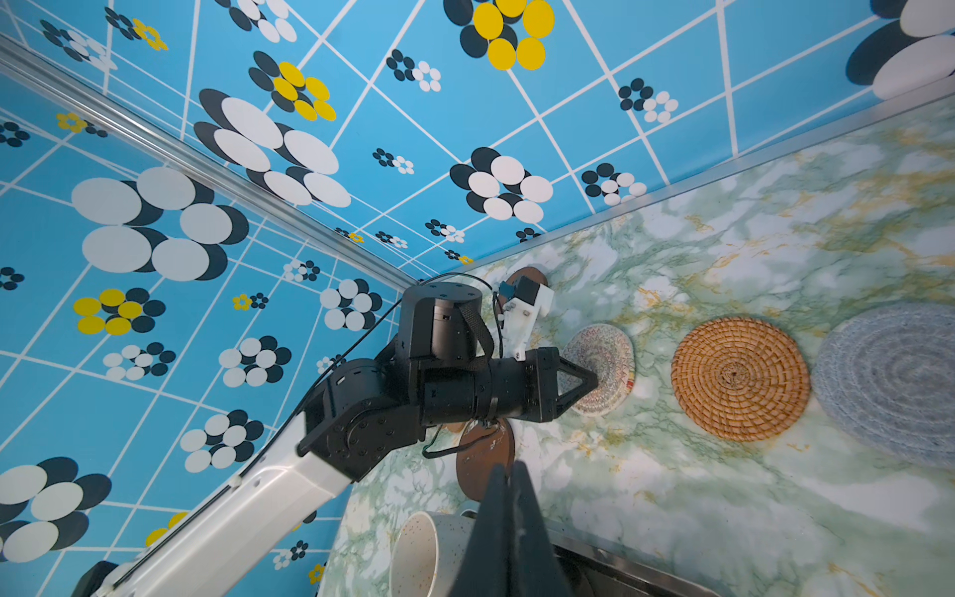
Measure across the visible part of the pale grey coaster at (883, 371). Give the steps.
Real size ≈ 9.9 cm
Opposite edges: (883, 307), (883, 450)
Apparent size = 450 - 307 = 143 px
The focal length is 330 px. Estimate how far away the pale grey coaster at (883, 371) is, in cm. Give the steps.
Depth = focal length * real size / apparent size = 330 * 9.9 / 143 = 22.8 cm
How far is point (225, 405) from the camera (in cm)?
64.4
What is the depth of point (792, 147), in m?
0.370
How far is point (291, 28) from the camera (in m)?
0.414
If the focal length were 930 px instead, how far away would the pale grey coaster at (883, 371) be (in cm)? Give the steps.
Depth = focal length * real size / apparent size = 930 * 9.9 / 143 = 64.4 cm
